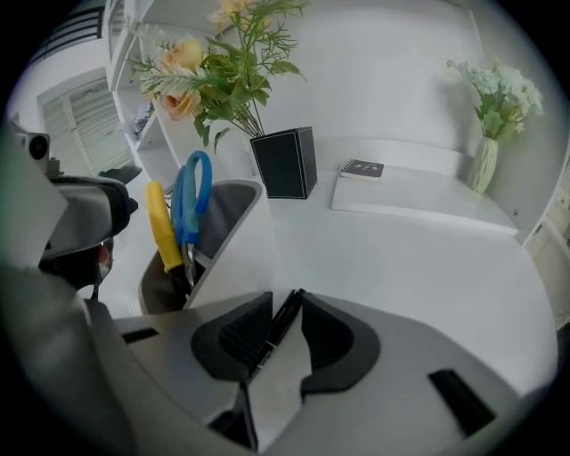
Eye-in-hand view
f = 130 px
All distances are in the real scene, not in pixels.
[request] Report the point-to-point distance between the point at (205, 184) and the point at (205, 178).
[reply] ~0.5 cm
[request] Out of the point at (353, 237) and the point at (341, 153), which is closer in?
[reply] Looks like the point at (353, 237).
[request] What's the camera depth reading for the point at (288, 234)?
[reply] Looks like 18.7 cm.
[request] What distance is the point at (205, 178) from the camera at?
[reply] I'd estimate 8.1 cm.
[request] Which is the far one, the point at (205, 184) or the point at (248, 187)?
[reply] The point at (248, 187) is the more distant one.
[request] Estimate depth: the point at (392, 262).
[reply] Roughly 12.1 cm.
